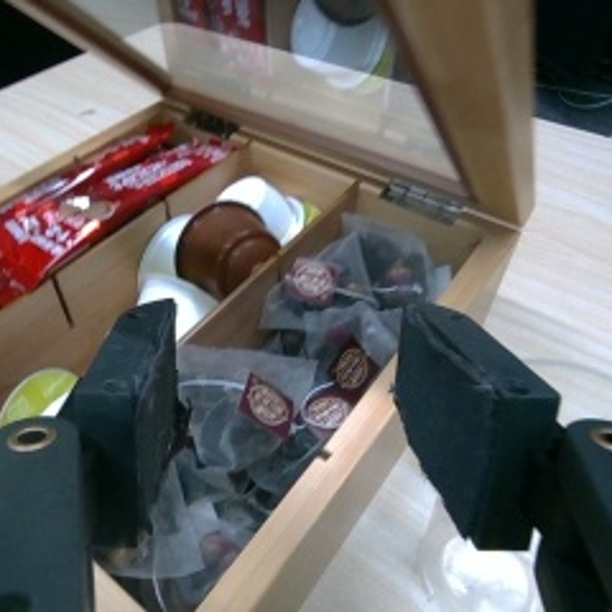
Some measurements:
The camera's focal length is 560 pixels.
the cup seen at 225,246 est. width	0.045 m
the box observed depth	0.275 m
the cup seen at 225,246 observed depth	0.246 m
